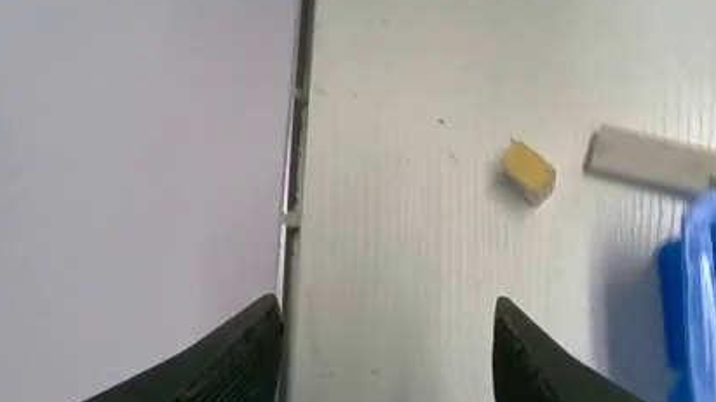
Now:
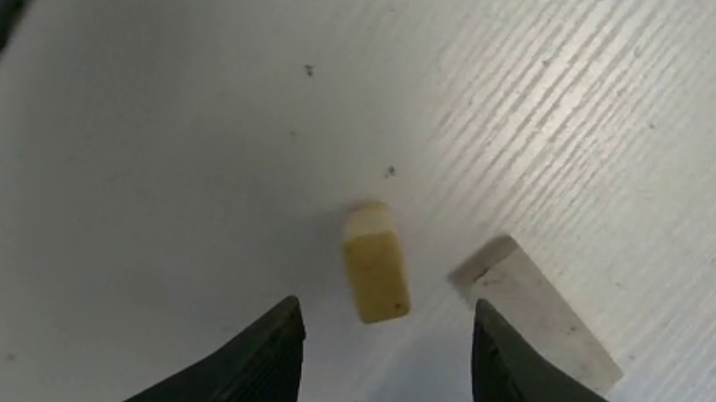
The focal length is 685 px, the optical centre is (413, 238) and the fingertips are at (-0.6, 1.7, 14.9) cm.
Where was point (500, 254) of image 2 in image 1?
[602, 137]
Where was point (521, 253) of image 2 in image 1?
[616, 129]
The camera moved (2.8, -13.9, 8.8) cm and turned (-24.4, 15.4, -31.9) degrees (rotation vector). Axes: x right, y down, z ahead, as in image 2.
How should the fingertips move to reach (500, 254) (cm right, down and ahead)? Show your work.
In image 1: (602, 137)
Lens distortion: small
Corrected for the turn = (602, 137) rotated by (24.4, -15.4, 31.9) degrees = (543, -91)
Shift in y = -91 - 254 = -345 px
Pixels from centre = -91 - 238 = -329 px
Depth = (focal length * move down - pixels from centre * move ahead) / shift = (685 * (-13.9) - (-329) * 8.8) / (-345) = (-9521.5 - (-2895.2)) / (-345) = -6626.3 / (-345) = 19.2 cm
Right of the camera = (x - centre x) * depth / focal length = (500 - 413) * 19.2 / 685 = 2.4 cm
Down from the camera = (y - centre y) * depth / focal length = (254 - 238) * 19.2 / 685 = 0.4 cm
From the fingertips = (right, down, depth) - fingertips = (2.4, 0.4, 19.2) - (-0.6, 1.7, 14.9) = (3.0, -1.3, 4.3) cm
Is that point where the fingertips would close? no
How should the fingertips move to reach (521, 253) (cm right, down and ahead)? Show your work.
In image 1: (616, 129)
Lens distortion: small
Corrected for the turn = (616, 129) rotated by (24.4, -15.4, 31.9) degrees = (560, -89)
Shift in y = -89 - 253 = -342 px
Pixels from centre = -89 - 238 = -327 px
Depth = (focal length * move down - pixels from centre * move ahead) / shift = (685 * (-13.9) - (-327) * 8.8) / (-342) = (-9521.5 - (-2877.6)) / (-342) = -6643.9 / (-342) = 19.4 cm
Right of the camera = (x - centre x) * depth / focal length = (521 - 413) * 19.4 / 685 = 3.1 cm
Down from the camera = (y - centre y) * depth / focal length = (253 - 238) * 19.4 / 685 = 0.4 cm
From the fingertips = (right, down, depth) - fingertips = (3.1, 0.4, 19.4) - (-0.6, 1.7, 14.9) = (3.7, -1.3, 4.5) cm
Is that point where the fingertips would close? no
